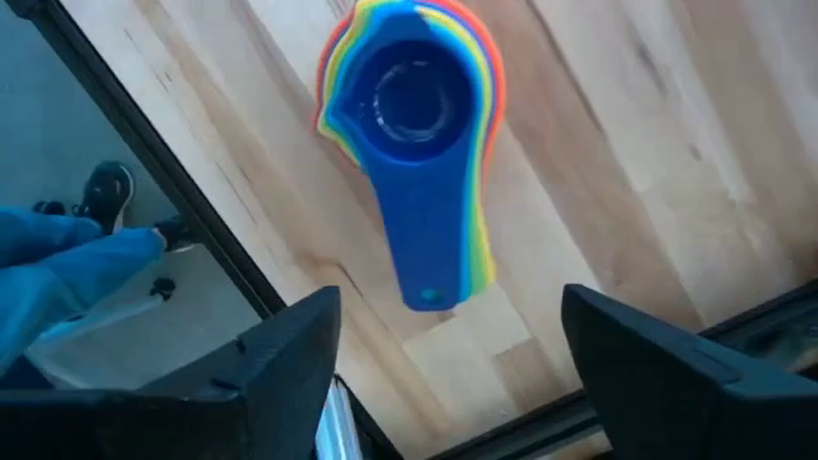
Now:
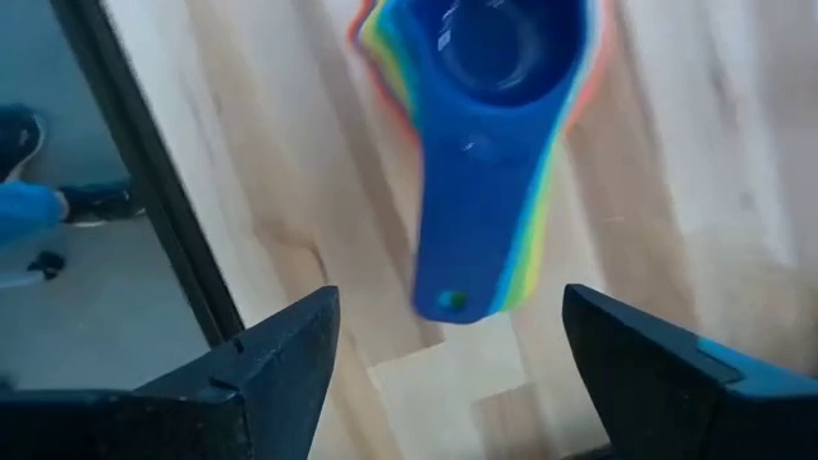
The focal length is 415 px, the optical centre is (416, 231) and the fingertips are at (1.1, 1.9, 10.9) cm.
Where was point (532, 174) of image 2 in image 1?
[461, 199]
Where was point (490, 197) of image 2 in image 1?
[434, 222]
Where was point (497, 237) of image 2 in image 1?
[449, 247]
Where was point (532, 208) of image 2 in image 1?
[470, 221]
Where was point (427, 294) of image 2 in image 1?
[412, 294]
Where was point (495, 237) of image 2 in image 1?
[447, 247]
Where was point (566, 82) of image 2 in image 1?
[468, 130]
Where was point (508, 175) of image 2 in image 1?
[443, 204]
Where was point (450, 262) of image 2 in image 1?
[422, 270]
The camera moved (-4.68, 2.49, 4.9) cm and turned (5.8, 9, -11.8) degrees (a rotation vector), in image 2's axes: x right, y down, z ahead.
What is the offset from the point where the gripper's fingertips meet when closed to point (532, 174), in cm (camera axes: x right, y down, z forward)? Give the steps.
Same point in image 1: (461, 199)
Lens distortion: small
With the camera's turn undone = (461, 199) rotated by (-5.8, -9, 11.8) degrees = (397, 244)
Disparity in x = 397 - 532 = -135 px
Pixels from centre = 397 - 416 = -19 px
Depth = (focal length · move right - pixels from centre · move ahead) / disparity = (415 · (-4.68) - (-19) · 4.9) / (-135) = (-1942.2 - (-93.1)) / (-135) = -1849.1 / (-135) = 13.7 cm
Right of the camera = (x - centre x) · depth / focal length = (532 - 416) · 13.7 / 415 = 3.8 cm
Down from the camera = (y - centre y) · depth / focal length = (174 - 231) · 13.7 / 415 = -1.9 cm
Offset = (right, down, depth) - fingertips = (3.8, -1.9, 13.7) - (1.1, 1.9, 10.9) = (2.7, -3.8, 2.8) cm
Between the fingers? no
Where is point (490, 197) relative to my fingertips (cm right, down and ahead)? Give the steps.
Same point in image 1: (434, 222)
Lens distortion: small
With the camera's turn undone = (434, 222) rotated by (-5.8, -9, 11.8) degrees = (366, 261)
Disparity in x = 366 - 490 = -124 px
Pixels from centre = 366 - 416 = -50 px
Depth = (focal length · move right - pixels from centre · move ahead) / disparity = (415 · (-4.68) - (-50) · 4.9) / (-124) = (-1942.2 - (-245)) / (-124) = -1697.2 / (-124) = 13.7 cm
Right of the camera = (x - centre x) · depth / focal length = (490 - 416) · 13.7 / 415 = 2.4 cm
Down from the camera = (y - centre y) · depth / focal length = (197 - 231) · 13.7 / 415 = -1.1 cm
Offset = (right, down, depth) - fingertips = (2.4, -1.1, 13.7) - (1.1, 1.9, 10.9) = (1.3, -3.0, 2.8) cm
Between the fingers? no
